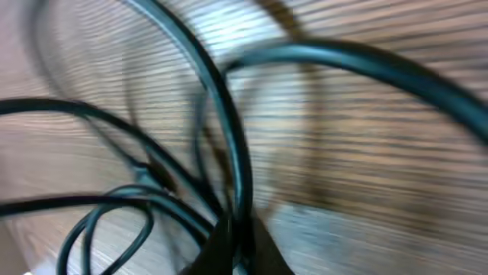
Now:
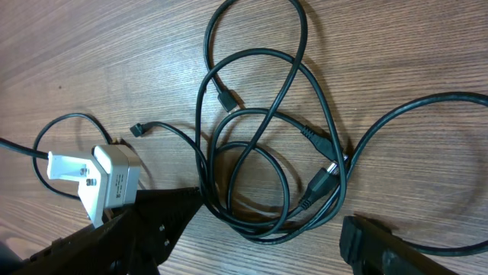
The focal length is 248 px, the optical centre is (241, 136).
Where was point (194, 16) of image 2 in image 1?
out of view
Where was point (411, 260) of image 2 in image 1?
on the gripper
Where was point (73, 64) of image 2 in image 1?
out of view
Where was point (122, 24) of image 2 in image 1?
out of view
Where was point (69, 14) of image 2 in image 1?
out of view
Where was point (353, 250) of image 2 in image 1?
on the gripper
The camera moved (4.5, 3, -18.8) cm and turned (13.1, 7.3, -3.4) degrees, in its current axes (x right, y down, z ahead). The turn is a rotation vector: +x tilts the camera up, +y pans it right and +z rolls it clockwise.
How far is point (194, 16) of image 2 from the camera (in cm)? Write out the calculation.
Same point in image 1: out of view, so can't triangulate
Depth ≈ 27.1 cm
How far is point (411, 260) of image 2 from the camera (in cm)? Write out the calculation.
Same point in image 1: it moves with the camera, so can't triangulate
Depth ≈ 6.1 cm
